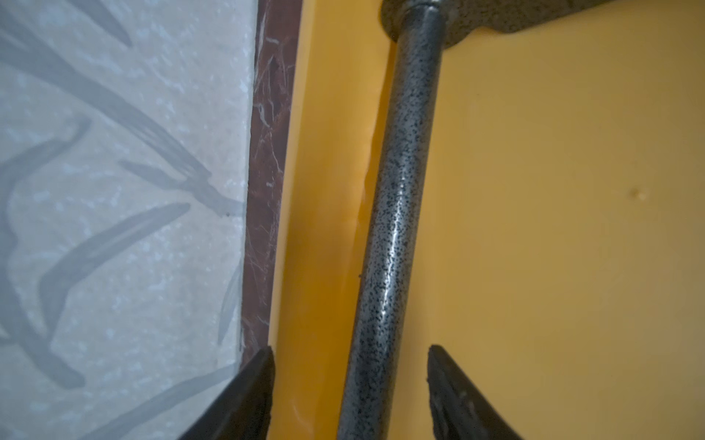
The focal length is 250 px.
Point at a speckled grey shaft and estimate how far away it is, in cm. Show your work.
Pixel: (368, 393)
Edges: (371, 220), (417, 227)
Apparent size = sqrt((417 - 371)^2 + (227 - 220)^2) = 47 px
Real size: about 2.0 cm
Depth = focal length * real size / apparent size = 250 * 2.0 / 47 = 10.6 cm
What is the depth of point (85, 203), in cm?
20.2
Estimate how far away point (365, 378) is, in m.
0.101
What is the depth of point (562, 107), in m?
0.107
